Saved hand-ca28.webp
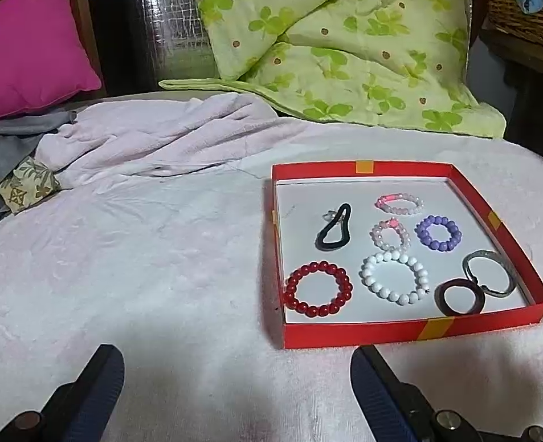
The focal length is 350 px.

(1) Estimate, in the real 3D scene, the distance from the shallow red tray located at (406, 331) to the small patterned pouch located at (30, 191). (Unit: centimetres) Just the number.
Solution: 58.7
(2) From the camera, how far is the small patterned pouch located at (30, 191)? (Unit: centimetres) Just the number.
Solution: 49.3
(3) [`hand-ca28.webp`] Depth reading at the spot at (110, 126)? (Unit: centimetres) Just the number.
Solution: 56.8
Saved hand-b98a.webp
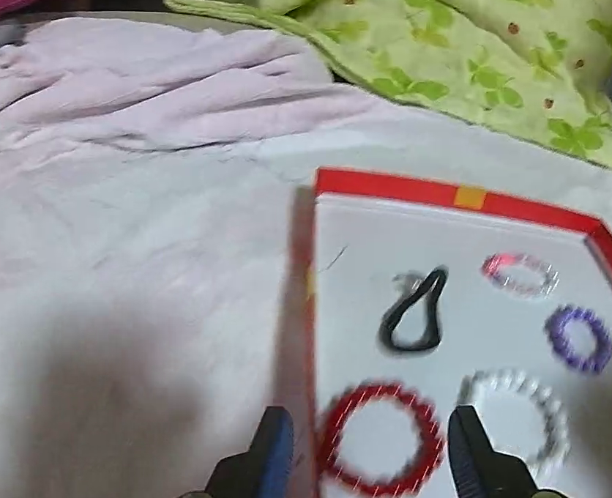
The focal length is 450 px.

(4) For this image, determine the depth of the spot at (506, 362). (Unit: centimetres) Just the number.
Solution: 23.8
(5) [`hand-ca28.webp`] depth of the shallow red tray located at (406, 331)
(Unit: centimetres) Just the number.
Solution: 24.7
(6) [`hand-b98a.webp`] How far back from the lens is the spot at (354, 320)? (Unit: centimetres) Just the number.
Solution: 25.2
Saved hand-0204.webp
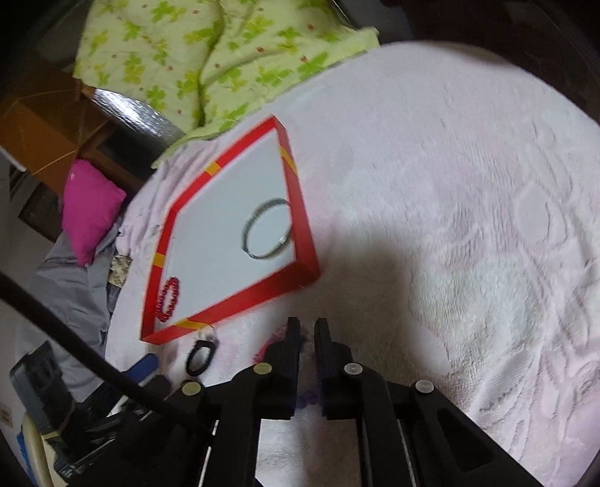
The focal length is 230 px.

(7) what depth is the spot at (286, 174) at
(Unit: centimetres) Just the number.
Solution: 20.6
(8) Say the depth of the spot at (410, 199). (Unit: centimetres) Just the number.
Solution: 15.6
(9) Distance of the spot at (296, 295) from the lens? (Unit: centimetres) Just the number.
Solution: 17.2
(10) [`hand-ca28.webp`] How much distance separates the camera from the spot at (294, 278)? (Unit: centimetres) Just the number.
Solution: 31.2
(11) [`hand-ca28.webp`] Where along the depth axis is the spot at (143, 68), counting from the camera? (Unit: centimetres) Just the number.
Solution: 95.0
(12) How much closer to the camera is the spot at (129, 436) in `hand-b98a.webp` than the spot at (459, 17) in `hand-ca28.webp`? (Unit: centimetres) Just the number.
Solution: 54.7
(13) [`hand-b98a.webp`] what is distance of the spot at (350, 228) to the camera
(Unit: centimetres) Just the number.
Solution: 31.7
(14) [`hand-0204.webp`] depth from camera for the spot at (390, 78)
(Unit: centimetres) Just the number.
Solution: 24.2
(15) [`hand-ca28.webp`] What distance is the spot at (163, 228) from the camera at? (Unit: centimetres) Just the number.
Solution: 39.8
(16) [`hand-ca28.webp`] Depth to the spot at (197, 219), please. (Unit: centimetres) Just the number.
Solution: 41.0
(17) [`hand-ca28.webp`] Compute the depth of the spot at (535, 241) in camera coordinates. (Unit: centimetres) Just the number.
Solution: 36.0
